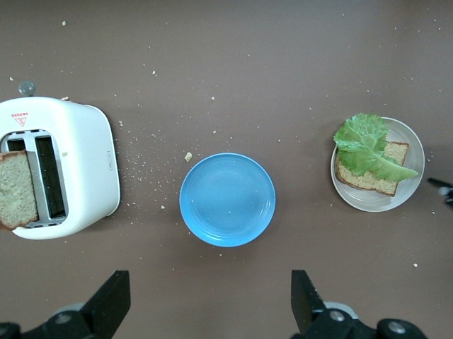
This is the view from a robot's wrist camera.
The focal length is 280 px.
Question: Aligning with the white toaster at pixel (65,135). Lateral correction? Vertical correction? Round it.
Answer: 0.24 m to the left, 0.10 m up

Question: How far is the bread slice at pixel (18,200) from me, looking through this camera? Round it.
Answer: 0.39 m

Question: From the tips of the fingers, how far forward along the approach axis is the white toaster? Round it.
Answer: 0.25 m

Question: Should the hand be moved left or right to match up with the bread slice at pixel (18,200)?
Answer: left

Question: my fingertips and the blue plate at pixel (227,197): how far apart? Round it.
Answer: 0.42 m

